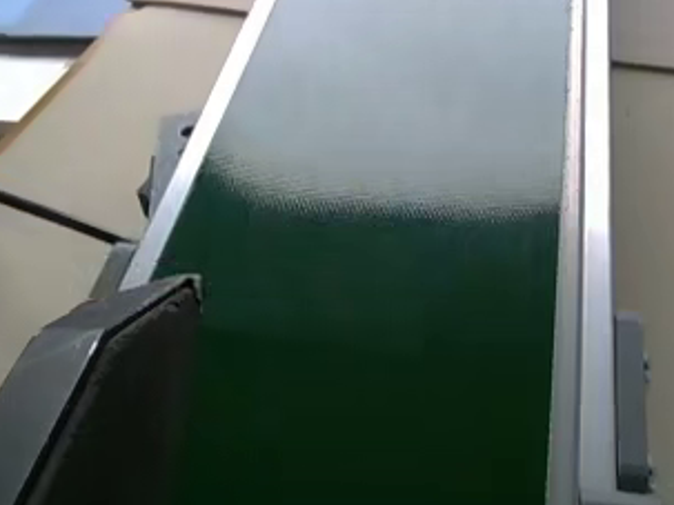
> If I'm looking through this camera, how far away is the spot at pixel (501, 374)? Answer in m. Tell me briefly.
The depth is 0.148 m.
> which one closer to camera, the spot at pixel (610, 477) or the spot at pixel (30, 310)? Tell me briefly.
The spot at pixel (610, 477) is in front.
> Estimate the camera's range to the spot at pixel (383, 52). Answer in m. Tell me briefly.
About 0.214 m.
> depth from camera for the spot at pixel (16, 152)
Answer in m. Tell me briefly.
0.309 m from the camera.
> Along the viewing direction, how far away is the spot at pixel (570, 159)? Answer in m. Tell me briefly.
0.180 m from the camera.
